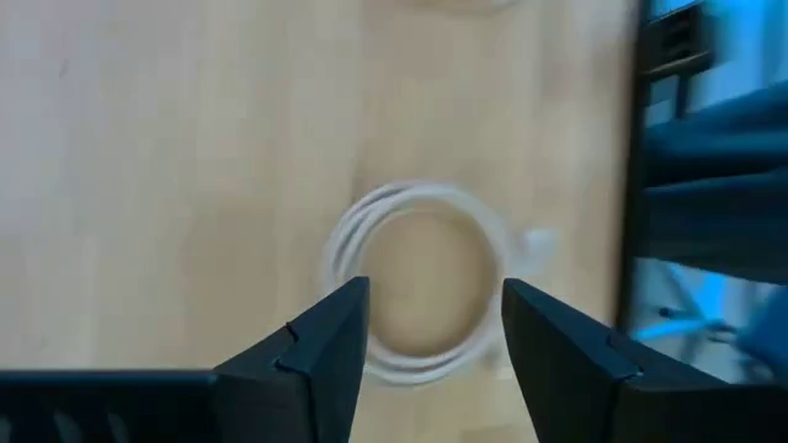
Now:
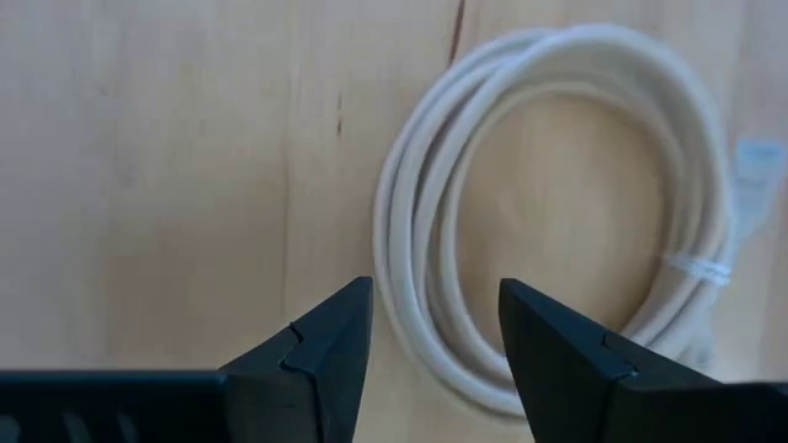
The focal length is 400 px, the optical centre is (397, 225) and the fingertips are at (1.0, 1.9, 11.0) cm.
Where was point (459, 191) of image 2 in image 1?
[361, 261]
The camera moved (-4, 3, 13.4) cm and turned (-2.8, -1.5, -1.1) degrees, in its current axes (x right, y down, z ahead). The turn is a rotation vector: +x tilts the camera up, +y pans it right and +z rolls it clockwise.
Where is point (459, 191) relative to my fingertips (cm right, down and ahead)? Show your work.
Same point in image 1: (361, 261)
Lens distortion: small
Without the rotation = (361, 261) rotated by (2.8, 1.5, 1.1) degrees = (371, 241)
Disparity in x = 371 - 459 = -88 px
Pixels from centre = 371 - 397 = -26 px
Depth = (focal length * move right - pixels from centre * move ahead) / disparity = (400 * (-4) - (-26) * 13.4) / (-88) = (-1600 - (-348.4)) / (-88) = -1251.6 / (-88) = 14.2 cm
Right of the camera = (x - centre x) * depth / focal length = (459 - 397) * 14.2 / 400 = 2.2 cm
Down from the camera = (y - centre y) * depth / focal length = (191 - 225) * 14.2 / 400 = -1.2 cm
From the fingertips = (right, down, depth) - fingertips = (2.2, -1.2, 14.2) - (1.0, 1.9, 11.0) = (1.2, -3.1, 3.2) cm
Would closing now pinch that exact spot? no
